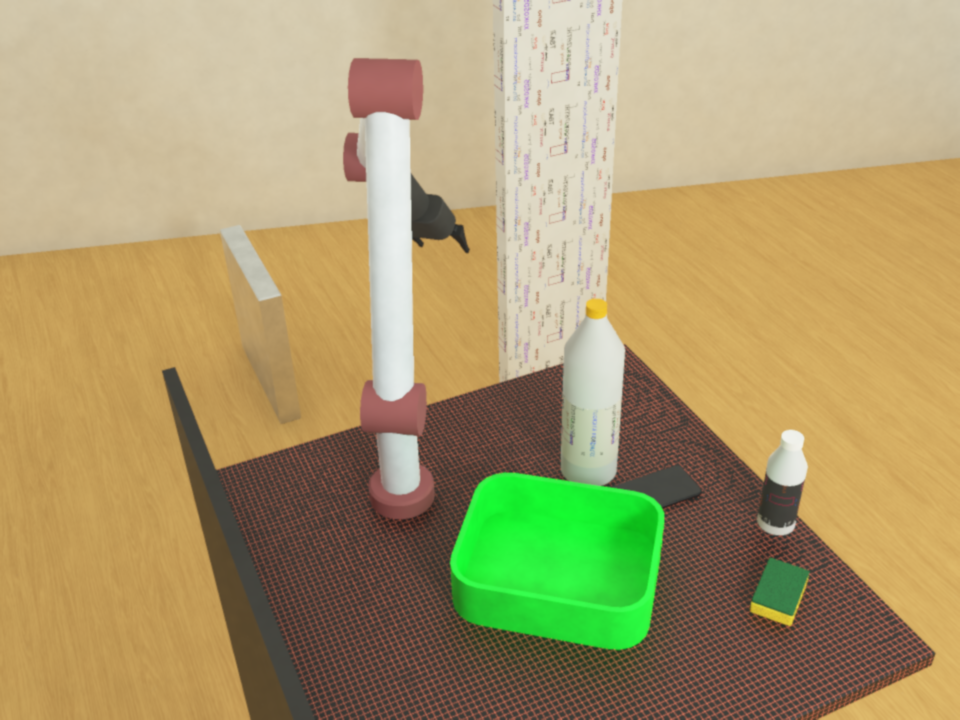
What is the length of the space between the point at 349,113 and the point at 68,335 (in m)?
1.236

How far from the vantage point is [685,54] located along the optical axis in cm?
389.9

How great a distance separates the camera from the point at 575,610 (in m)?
1.375

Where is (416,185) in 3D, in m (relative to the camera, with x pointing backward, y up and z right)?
(-1.712, 0.281, -0.102)

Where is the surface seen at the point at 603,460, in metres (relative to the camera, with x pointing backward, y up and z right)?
(-1.622, -0.153, 0.188)

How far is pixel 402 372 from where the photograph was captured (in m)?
1.487

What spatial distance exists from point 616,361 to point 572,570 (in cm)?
30.3

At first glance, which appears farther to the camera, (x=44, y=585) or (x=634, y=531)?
(x=44, y=585)

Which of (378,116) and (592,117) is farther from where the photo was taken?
(592,117)

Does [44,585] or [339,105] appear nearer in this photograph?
[44,585]

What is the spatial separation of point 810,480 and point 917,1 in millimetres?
2094

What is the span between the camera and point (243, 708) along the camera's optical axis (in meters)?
2.324

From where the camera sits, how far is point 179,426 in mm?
1547

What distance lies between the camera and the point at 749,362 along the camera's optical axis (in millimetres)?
3284

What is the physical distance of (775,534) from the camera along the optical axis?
156.0 cm

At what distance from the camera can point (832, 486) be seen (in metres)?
2.836

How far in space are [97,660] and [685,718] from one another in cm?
161.0
